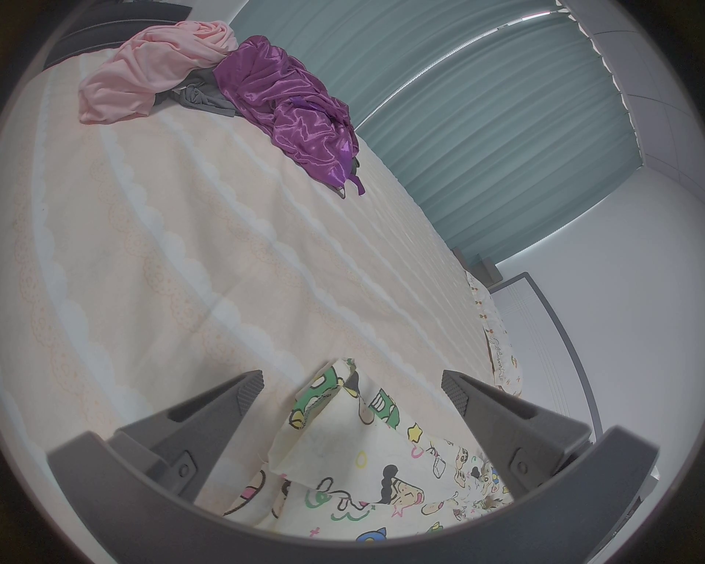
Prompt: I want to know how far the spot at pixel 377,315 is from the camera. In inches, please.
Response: Approx. 8.9 inches.

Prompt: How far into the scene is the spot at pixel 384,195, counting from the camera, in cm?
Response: Approx. 56.1 centimetres.

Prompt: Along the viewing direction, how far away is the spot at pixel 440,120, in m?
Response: Approx. 0.975 metres.

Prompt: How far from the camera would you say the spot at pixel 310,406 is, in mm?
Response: Approx. 98 millimetres.

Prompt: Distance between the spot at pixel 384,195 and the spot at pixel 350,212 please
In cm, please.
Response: Approx. 30.9 centimetres.

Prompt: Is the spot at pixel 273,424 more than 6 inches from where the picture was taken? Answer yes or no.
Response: No.

